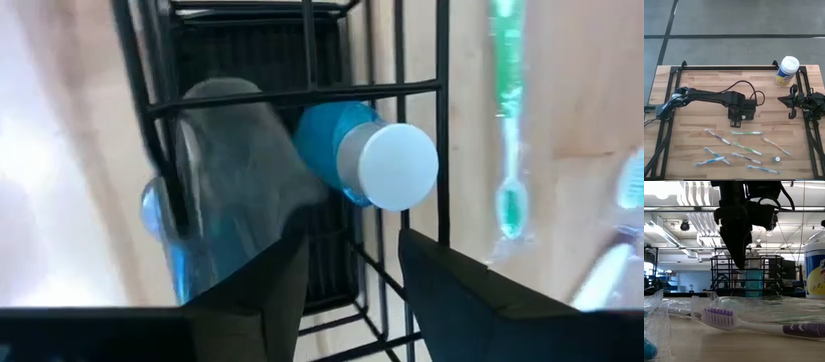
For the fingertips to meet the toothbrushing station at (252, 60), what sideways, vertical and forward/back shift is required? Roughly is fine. Looks like 5 centimetres to the left, 6 centimetres up and 10 centimetres forward.
